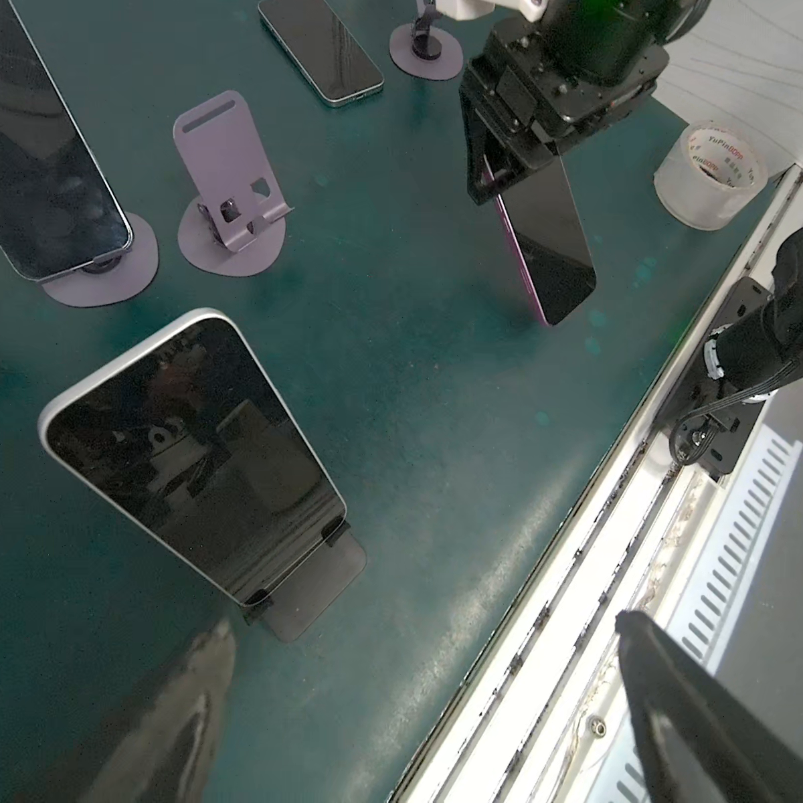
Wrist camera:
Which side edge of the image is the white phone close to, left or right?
Left
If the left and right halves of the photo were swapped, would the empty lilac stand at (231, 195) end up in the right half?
Yes
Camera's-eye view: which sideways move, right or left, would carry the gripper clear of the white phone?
Right
